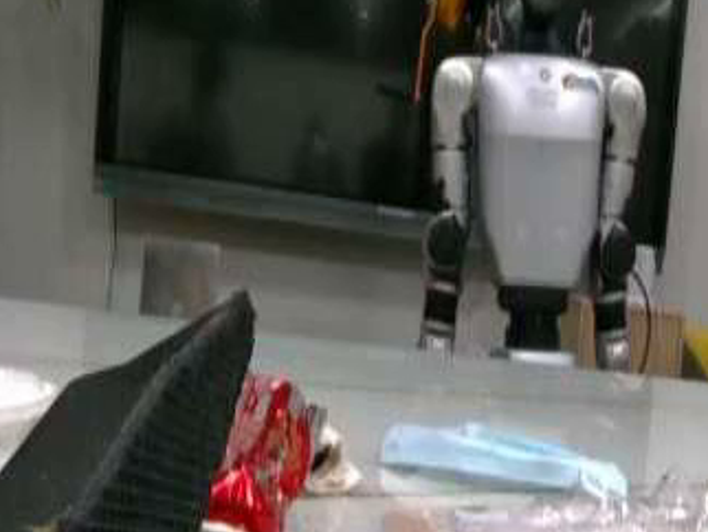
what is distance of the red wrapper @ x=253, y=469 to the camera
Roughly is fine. The red wrapper @ x=253, y=469 sits about 29 cm away.
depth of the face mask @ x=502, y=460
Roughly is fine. Roughly 46 cm.
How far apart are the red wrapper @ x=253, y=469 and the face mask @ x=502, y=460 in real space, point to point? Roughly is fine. Straight line: 22 cm.
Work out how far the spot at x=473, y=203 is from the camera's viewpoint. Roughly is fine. About 116 cm from the camera.
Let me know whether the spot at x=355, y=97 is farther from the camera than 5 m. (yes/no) no
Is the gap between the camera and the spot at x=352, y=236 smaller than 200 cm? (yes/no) no
